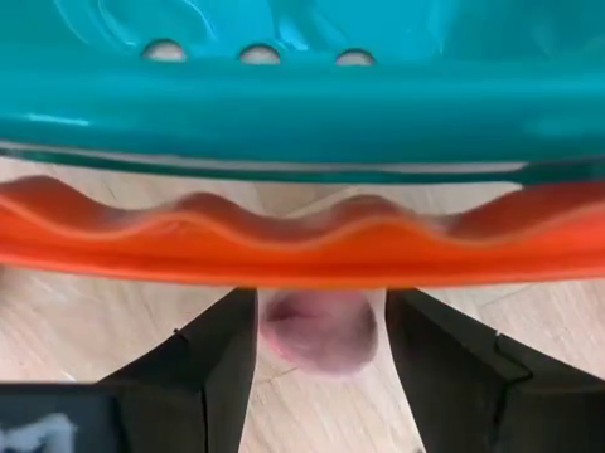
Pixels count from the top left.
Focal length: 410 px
In the wrist camera image, the vertical offset of the small round pink toy fruit located at x=316, y=330 from the gripper's pointing line is 16 millimeters down.
